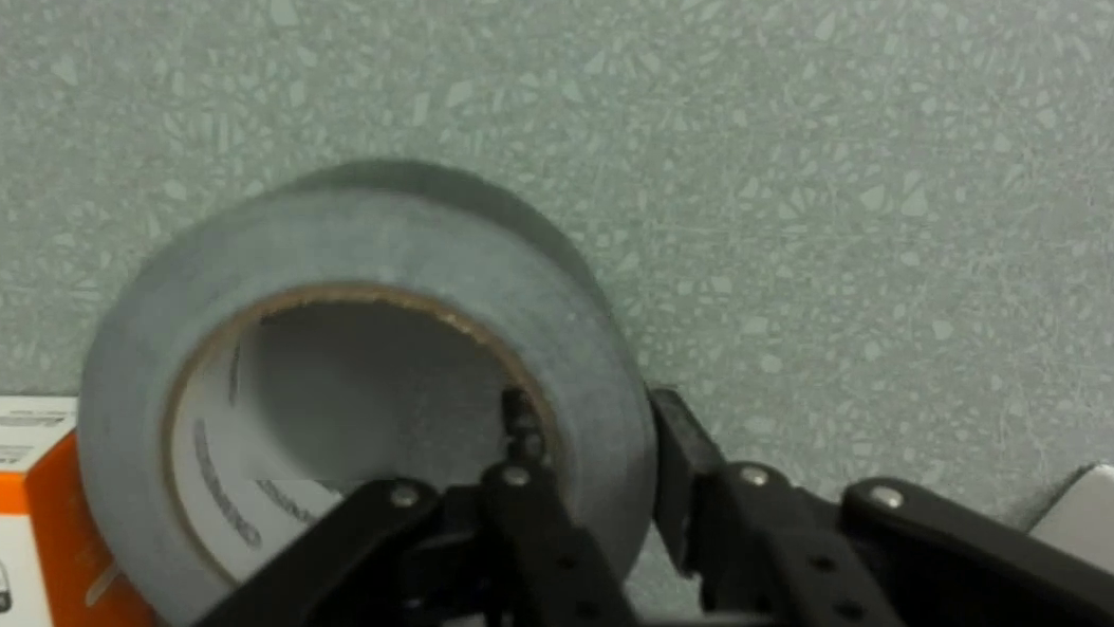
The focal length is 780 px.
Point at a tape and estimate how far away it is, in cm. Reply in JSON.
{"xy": [316, 339], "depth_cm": 19.8}
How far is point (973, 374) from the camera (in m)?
0.19
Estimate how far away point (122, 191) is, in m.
0.19
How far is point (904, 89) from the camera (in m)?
0.17
